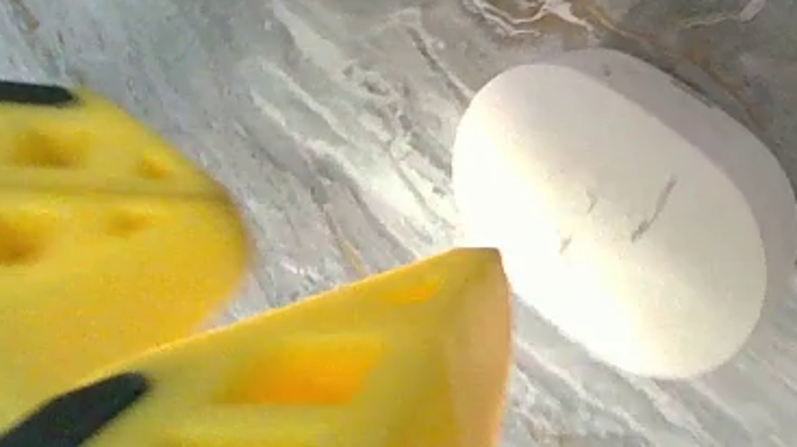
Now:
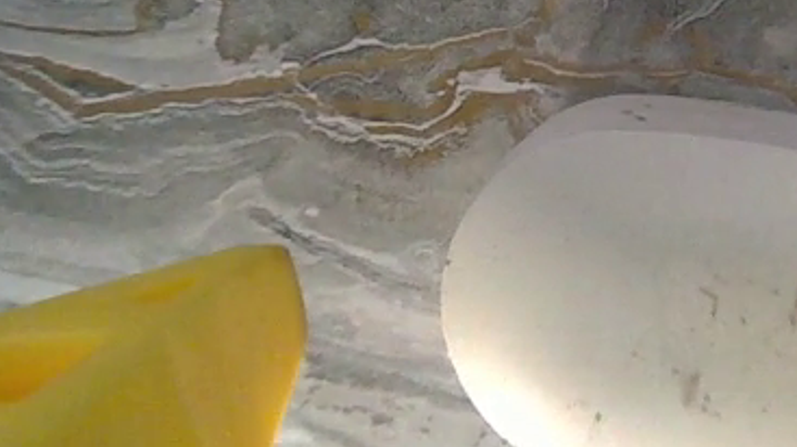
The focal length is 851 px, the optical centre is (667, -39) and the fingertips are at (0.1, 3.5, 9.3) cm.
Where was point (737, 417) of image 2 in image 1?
[582, 274]
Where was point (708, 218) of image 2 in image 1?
[608, 154]
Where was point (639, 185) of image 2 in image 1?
[579, 116]
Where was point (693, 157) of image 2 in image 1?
[616, 111]
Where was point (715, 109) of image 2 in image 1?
[673, 90]
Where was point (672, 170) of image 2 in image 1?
[600, 115]
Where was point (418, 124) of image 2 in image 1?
[513, 18]
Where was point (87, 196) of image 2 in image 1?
out of view
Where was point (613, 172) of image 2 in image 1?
[568, 101]
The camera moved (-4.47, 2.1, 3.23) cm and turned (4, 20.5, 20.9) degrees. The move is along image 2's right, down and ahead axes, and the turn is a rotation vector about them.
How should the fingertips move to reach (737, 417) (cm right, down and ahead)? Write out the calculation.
Same point in image 1: (582, 274)
Lens distortion: small
Without the rotation = (582, 274) rotated by (-4, -20.5, -20.9) degrees = (398, 441)
Shift in x = 398 - 737 = -339 px
Pixels from centre = 398 - 667 = -269 px
Depth = (focal length * move right - pixels from centre * move ahead) / shift = (851 * (-4.47) - (-269) * 3.23) / (-339) = (-3803.97 - (-868.87)) / (-339) = -2935.1 / (-339) = 8.7 cm
Right of the camera = (x - centre x) * depth / focal length = (737 - 667) * 8.7 / 851 = 0.7 cm
Down from the camera = (y - centre y) * depth / focal length = (417 - (-39)) * 8.7 / 851 = 4.7 cm
From the fingertips = (right, down, depth) - fingertips = (0.7, 4.7, 8.7) - (0.1, 3.5, 9.3) = (0.6, 1.2, -0.6) cm
Would the fingertips close on that exact spot? yes
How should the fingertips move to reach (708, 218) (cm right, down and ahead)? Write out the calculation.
Same point in image 1: (608, 154)
Lens distortion: small
Without the rotation = (608, 154) rotated by (-4, -20.5, -20.9) degrees = (379, 303)
Shift in x = 379 - 708 = -329 px
Pixels from centre = 379 - 667 = -288 px
Depth = (focal length * move right - pixels from centre * move ahead) / shift = (851 * (-4.47) - (-288) * 3.23) / (-329) = (-3803.97 - (-930.24)) / (-329) = -2873.73 / (-329) = 8.7 cm
Right of the camera = (x - centre x) * depth / focal length = (708 - 667) * 8.7 / 851 = 0.4 cm
Down from the camera = (y - centre y) * depth / focal length = (218 - (-39)) * 8.7 / 851 = 2.6 cm
From the fingertips = (right, down, depth) - fingertips = (0.4, 2.6, 8.7) - (0.1, 3.5, 9.3) = (0.3, -0.9, -0.6) cm
Would the fingertips close on that exact spot? maybe
